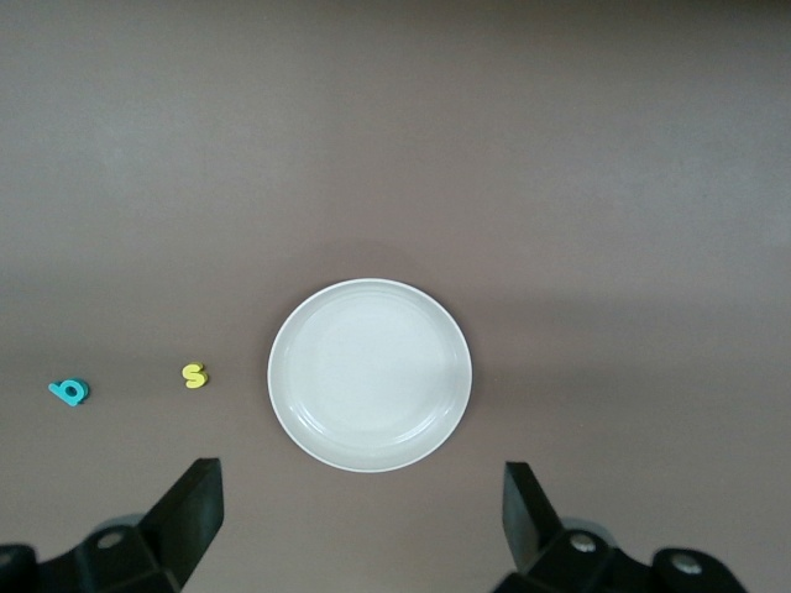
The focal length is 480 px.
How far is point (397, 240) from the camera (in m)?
0.467
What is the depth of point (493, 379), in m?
0.495
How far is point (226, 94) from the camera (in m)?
0.438
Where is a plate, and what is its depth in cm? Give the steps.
Pixel: (368, 379)
Endpoints: (268, 375), (471, 375)
Size in pixels = 471 - 268 = 203 px
Real size ≈ 19.7 cm
Depth = focal length × real size / size in pixels = 480 × 19.7 / 203 = 46.6 cm
